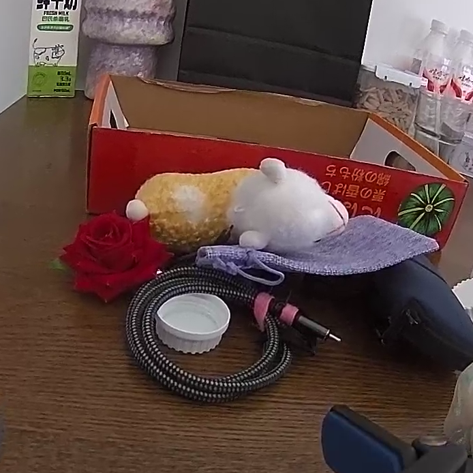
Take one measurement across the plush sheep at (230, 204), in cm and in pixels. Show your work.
Real span ≈ 13.3 cm
Edge pixels: (127, 206), (341, 203)
Apparent span = √((341 - 127)² + (206 - 203)²) = 214 px
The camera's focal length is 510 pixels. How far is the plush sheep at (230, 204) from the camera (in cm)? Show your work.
Depth = focal length · real span / apparent span = 510 · 13.3 / 214 = 31.7 cm
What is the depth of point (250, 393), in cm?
25.4
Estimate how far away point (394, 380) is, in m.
0.271
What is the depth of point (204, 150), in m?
0.359
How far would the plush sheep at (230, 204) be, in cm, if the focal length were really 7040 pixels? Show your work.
Depth = focal length · real span / apparent span = 7040 · 13.3 / 214 = 437.5 cm
